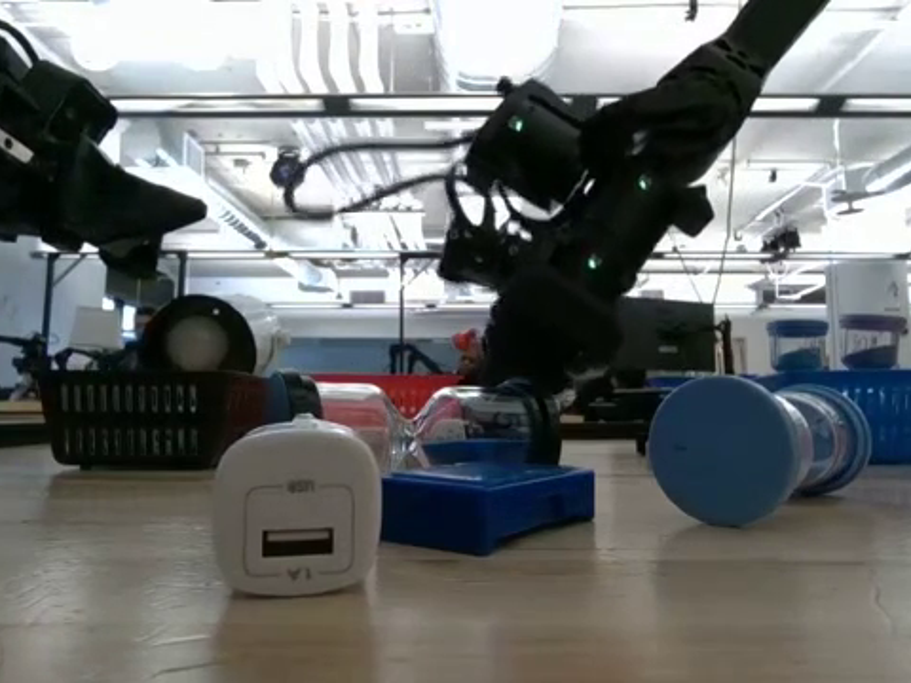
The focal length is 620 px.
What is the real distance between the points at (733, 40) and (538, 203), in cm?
15.8
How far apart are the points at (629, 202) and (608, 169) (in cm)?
3.0
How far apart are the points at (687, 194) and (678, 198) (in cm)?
0.7
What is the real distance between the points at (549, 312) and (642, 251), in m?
0.112
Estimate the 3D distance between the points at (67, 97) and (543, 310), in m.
0.342
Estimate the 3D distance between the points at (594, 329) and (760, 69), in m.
0.217
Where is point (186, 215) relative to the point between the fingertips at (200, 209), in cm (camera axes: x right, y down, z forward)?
-0.5, 0.5, -0.7
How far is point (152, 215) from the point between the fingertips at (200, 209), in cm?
2.8
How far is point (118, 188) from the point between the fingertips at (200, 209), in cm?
4.9
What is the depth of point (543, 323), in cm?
29.4
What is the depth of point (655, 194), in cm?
37.1
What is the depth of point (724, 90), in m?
0.360
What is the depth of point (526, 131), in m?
0.379
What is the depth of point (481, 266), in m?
0.368
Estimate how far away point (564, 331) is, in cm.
29.4
